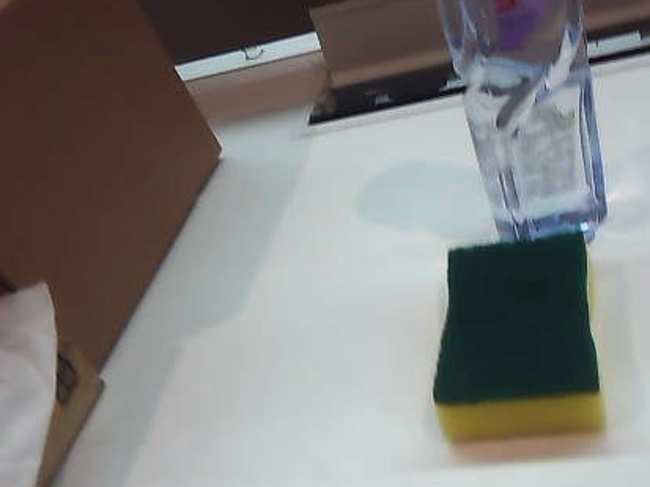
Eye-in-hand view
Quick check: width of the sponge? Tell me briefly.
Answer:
I'd estimate 6.6 centimetres.
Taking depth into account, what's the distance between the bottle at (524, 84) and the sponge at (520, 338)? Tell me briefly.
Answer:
About 11.4 centimetres.
